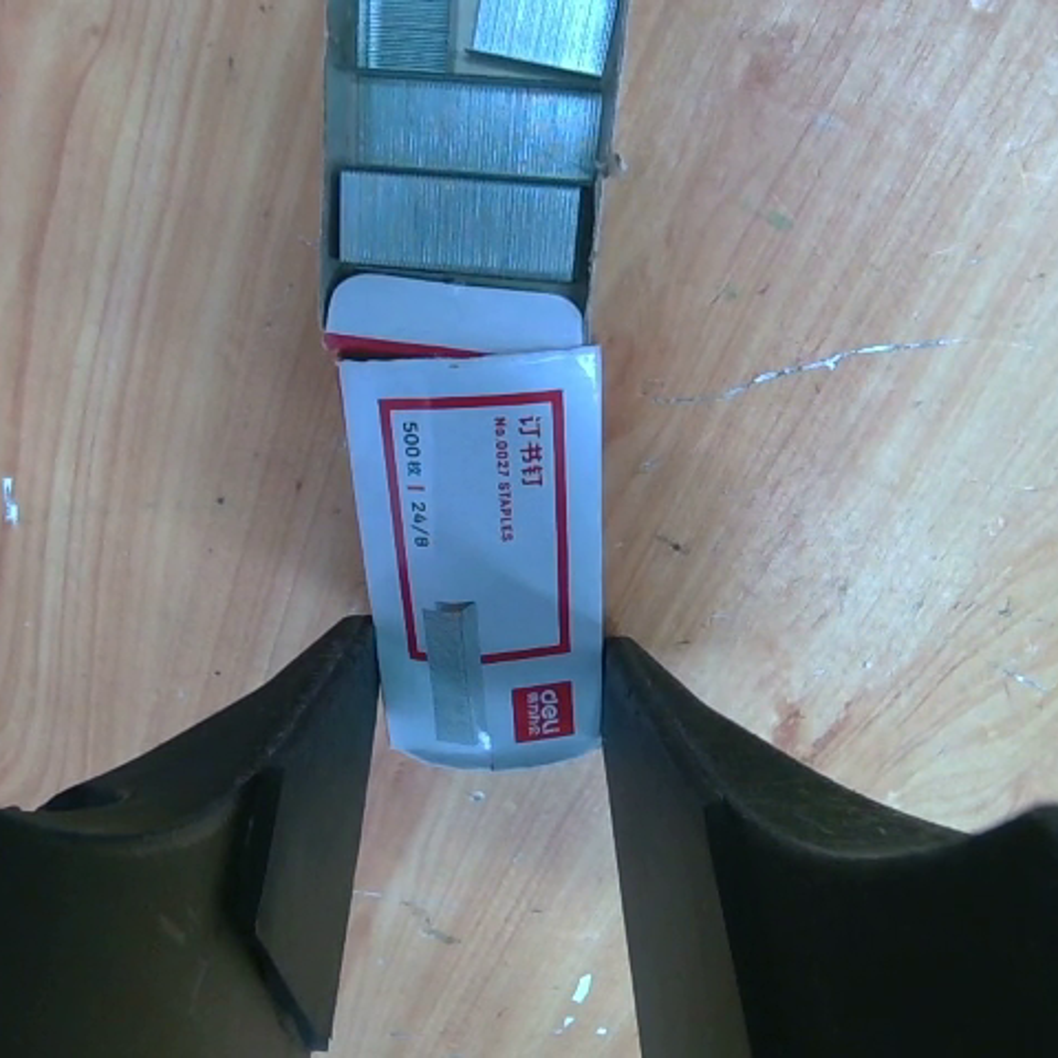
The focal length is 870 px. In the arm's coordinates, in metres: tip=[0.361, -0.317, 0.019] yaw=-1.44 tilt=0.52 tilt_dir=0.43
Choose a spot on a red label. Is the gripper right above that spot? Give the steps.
Red label: at (545, 715)
Where the gripper would land: (487, 643)
Gap right in the picture ≈ 0.012 m
Gap up in the picture ≈ -0.007 m
Picture right, in the arm's axes = (cos(yaw), sin(yaw)) = (cos(-1.44), sin(-1.44)) = (0.130, -0.991)
Picture up, in the arm's axes = (-sin(yaw), cos(yaw)) = (0.991, 0.130)
Move = gap right * picture right + gap up * picture up = 0.012 * (0.130, -0.991) + (-0.007) * (0.991, 0.130) = (-0.005, -0.013) m
Goal = tip + move = (0.361, -0.317) + (-0.005, -0.013) = (0.356, -0.330) m
Length of the move = sqrt((-0.005)^2 + (-0.013)^2) = 0.014 m
Lined up (within 0.02 m)? 0.014 < 0.02, so yes
